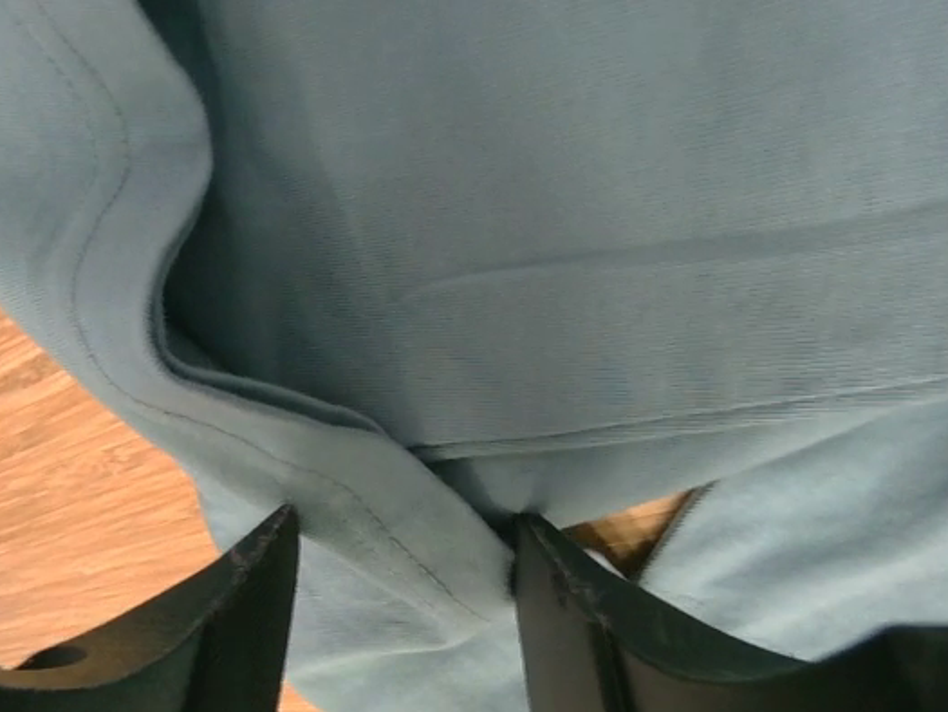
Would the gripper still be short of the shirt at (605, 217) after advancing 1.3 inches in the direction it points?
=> No
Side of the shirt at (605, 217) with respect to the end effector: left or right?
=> Right
